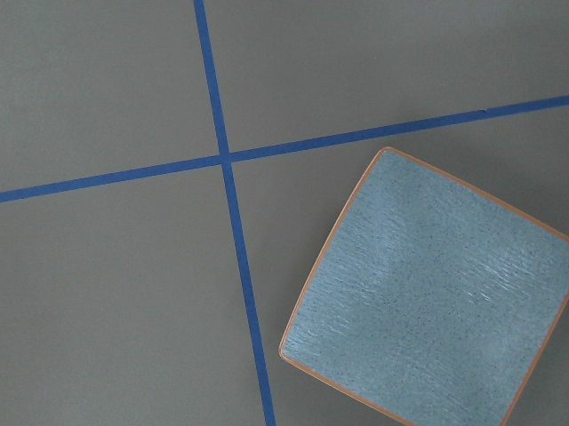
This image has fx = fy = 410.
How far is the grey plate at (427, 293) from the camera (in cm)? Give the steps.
Real size ≈ 21.4 cm
Edge pixels: (377, 410), (486, 193)
Size in the image = sqrt((486 - 377)^2 + (410 - 193)^2) = 243 px
Depth = focal length * real size / size in the image = 410 * 21.4 / 243 = 36.1 cm
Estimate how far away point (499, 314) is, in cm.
36.8
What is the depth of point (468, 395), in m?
0.362
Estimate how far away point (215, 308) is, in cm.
42.3
